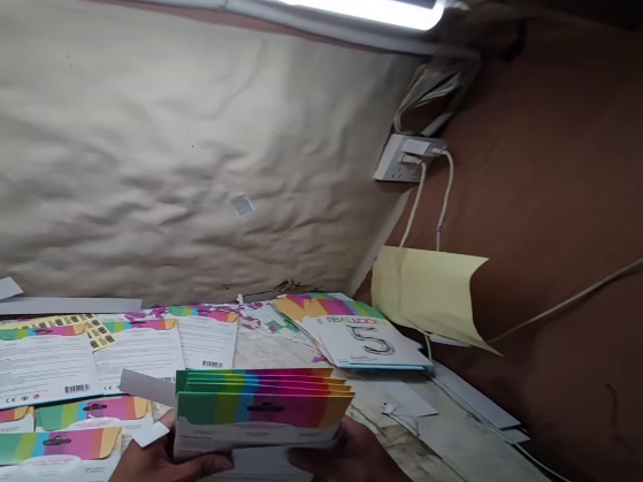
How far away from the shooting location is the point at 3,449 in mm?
245

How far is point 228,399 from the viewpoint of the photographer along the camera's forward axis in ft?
0.805

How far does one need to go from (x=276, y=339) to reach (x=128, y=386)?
33.3 cm

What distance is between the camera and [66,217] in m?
0.459

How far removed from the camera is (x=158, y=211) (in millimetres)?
529

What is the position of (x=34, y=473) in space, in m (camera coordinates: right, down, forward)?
(-0.264, 0.293, 0.236)

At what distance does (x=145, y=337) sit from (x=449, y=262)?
1.496ft

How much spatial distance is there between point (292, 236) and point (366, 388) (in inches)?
14.49

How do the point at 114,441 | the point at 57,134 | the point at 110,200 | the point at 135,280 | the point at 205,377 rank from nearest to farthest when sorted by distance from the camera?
the point at 205,377 → the point at 114,441 → the point at 57,134 → the point at 110,200 → the point at 135,280

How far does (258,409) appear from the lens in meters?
0.255

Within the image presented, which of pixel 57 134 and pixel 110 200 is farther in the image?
pixel 110 200

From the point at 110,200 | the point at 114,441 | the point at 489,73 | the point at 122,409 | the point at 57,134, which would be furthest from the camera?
the point at 489,73

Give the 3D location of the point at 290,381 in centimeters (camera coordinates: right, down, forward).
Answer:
(-2.1, 15.0, 28.3)

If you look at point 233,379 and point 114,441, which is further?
point 114,441

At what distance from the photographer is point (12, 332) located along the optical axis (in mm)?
435

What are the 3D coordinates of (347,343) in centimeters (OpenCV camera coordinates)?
(4.7, 22.6, 62.4)

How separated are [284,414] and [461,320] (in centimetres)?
33.4

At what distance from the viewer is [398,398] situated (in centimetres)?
55.6

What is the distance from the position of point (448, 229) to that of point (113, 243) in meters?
0.551

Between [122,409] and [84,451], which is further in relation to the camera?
[122,409]

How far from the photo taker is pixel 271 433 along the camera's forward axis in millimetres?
271

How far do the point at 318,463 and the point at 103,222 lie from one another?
0.484 m

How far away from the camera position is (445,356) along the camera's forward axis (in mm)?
687
